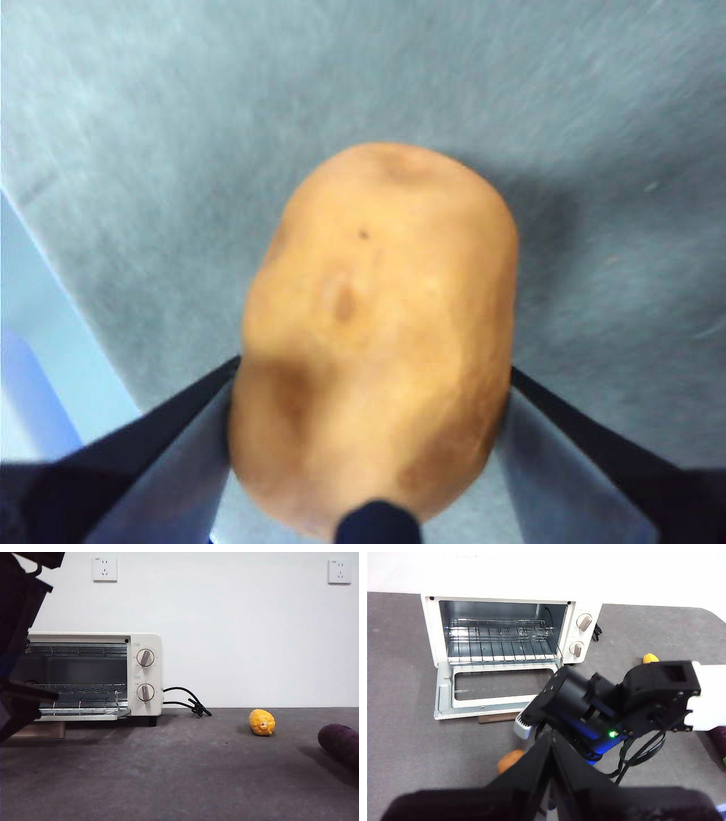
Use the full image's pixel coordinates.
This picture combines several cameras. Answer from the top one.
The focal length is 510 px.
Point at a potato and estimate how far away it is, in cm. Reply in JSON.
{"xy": [375, 329], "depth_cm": 8.6}
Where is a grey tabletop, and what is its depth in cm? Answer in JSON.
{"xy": [590, 149], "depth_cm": 14.5}
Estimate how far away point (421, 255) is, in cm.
9.0
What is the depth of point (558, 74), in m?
0.147
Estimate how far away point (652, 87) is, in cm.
14.1
